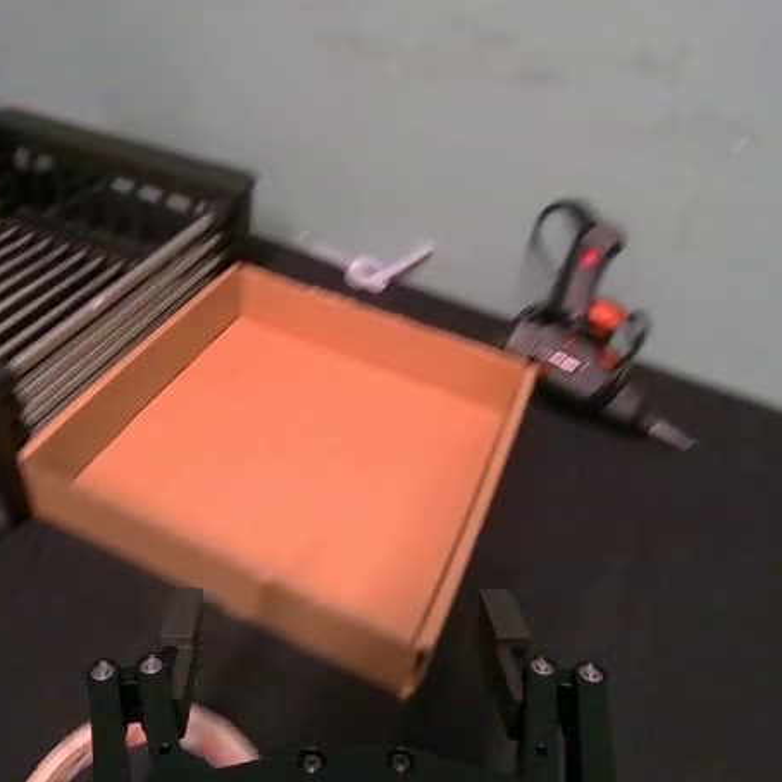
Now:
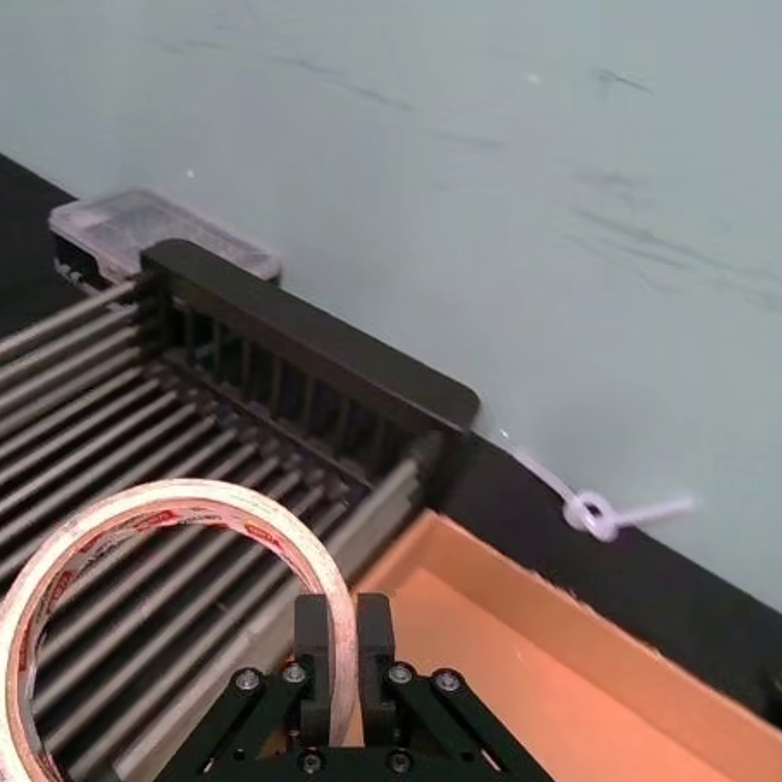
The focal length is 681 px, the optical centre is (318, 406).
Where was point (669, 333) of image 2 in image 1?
[384, 113]
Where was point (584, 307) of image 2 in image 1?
[328, 109]
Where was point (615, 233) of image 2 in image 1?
[333, 43]
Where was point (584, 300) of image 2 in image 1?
[327, 103]
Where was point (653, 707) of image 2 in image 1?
[406, 364]
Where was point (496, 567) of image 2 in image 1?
[287, 293]
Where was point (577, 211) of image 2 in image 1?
[306, 32]
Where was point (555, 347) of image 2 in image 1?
[317, 148]
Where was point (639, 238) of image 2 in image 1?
[349, 43]
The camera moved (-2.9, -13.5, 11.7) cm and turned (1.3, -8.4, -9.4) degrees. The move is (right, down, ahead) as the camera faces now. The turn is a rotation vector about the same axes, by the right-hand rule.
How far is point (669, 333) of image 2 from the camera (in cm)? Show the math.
Match in image 1: (384, 113)
Lens distortion: small
Without the rotation = (384, 113) rotated by (-1.3, 8.4, 9.4) degrees = (533, 146)
Disparity in y = 146 - 333 = -187 px
Pixels from centre = 146 - 406 = -260 px
Depth = (focal length * move down - pixels from centre * move ahead) / disparity = (681 * (-13.5) - (-260) * 11.7) / (-187) = (-9193.5 - (-3042)) / (-187) = -6151.5 / (-187) = 32.9 cm
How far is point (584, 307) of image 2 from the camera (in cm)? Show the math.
Match in image 1: (328, 109)
Lens distortion: small
Without the rotation = (328, 109) rotated by (-1.3, 8.4, 9.4) degrees = (476, 136)
Disparity in y = 136 - 307 = -171 px
Pixels from centre = 136 - 406 = -270 px
Depth = (focal length * move down - pixels from centre * move ahead) / disparity = (681 * (-13.5) - (-270) * 11.7) / (-171) = (-9193.5 - (-3159)) / (-171) = -6034.5 / (-171) = 35.3 cm
